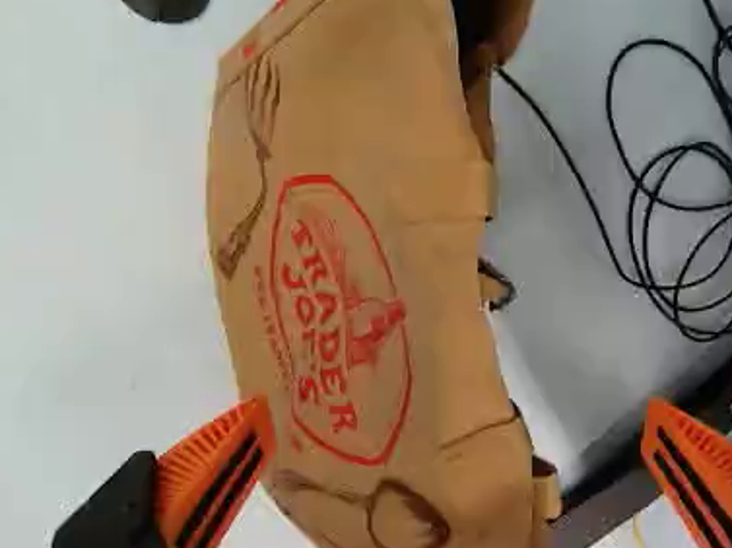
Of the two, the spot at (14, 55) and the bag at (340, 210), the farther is the spot at (14, 55).
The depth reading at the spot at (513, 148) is 19.6 in.
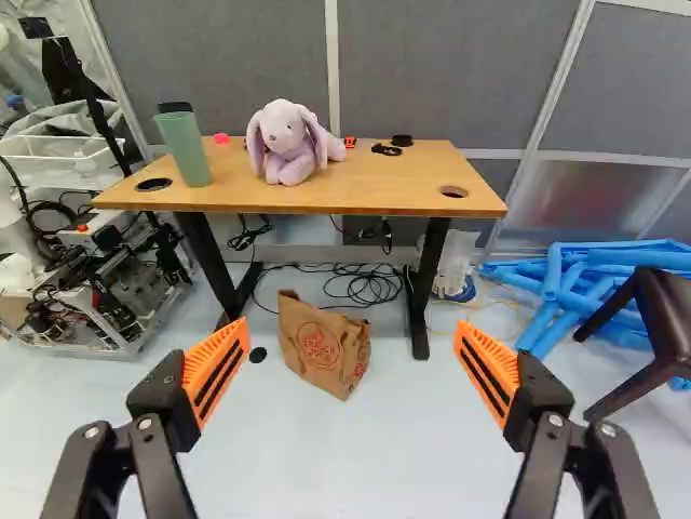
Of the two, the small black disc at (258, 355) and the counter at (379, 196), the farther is the small black disc.
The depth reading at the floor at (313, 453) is 32.7 in.
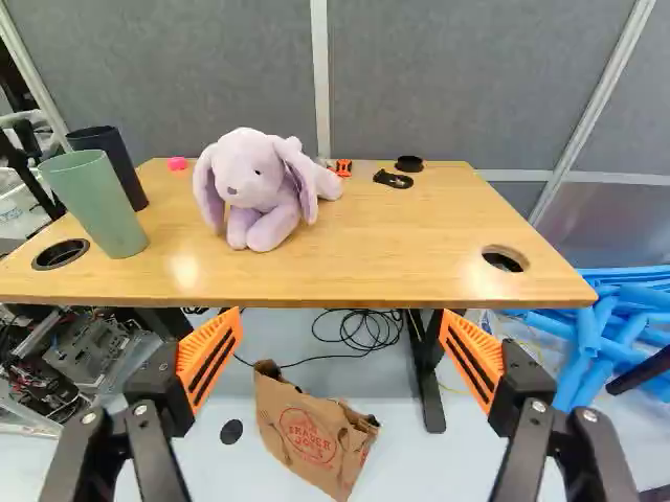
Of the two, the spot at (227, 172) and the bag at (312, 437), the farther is the bag at (312, 437).
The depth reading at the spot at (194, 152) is 34.6 in.
